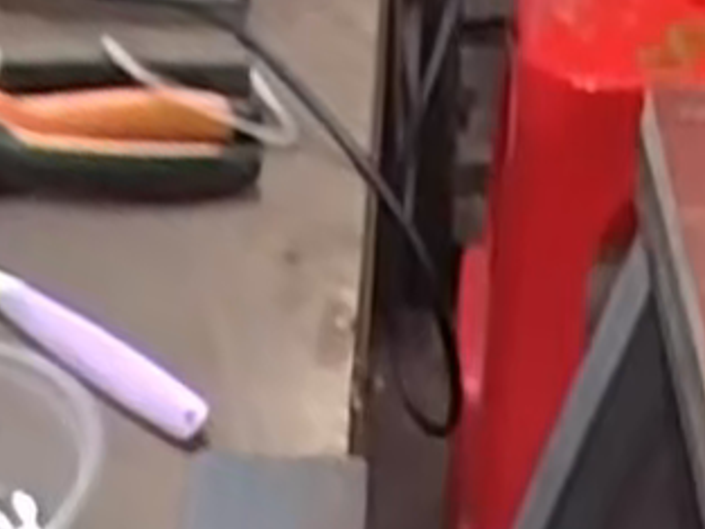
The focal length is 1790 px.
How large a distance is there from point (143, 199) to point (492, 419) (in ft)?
3.42

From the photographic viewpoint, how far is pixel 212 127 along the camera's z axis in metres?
0.66

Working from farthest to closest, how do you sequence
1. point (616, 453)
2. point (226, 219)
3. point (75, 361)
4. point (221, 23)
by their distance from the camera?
1. point (616, 453)
2. point (221, 23)
3. point (226, 219)
4. point (75, 361)

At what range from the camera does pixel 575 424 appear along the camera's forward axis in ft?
2.84

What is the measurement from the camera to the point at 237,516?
48.2 centimetres

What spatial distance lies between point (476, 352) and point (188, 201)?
996mm

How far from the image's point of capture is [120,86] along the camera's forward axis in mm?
667

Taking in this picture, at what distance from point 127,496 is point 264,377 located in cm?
7.1

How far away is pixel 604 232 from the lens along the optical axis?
1.52 m

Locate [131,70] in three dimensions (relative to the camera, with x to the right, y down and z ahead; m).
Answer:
(-0.083, -0.073, 0.672)

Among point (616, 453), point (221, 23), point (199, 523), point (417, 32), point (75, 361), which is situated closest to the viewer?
point (199, 523)

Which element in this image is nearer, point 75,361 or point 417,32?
point 75,361

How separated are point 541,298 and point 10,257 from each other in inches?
40.27

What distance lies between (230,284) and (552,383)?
3.472 ft

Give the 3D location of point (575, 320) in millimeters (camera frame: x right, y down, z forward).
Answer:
(198, 50, 1595)

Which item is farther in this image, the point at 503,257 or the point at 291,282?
the point at 503,257

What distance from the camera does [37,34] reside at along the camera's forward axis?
2.547ft

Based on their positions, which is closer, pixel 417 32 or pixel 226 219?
pixel 226 219

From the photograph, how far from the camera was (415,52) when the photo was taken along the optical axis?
1791 millimetres

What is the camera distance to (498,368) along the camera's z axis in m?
1.61

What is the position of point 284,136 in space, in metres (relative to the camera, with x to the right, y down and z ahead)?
(-0.026, -0.048, 0.674)

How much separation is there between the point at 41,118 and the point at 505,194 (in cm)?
87.6

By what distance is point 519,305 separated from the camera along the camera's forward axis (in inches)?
62.20
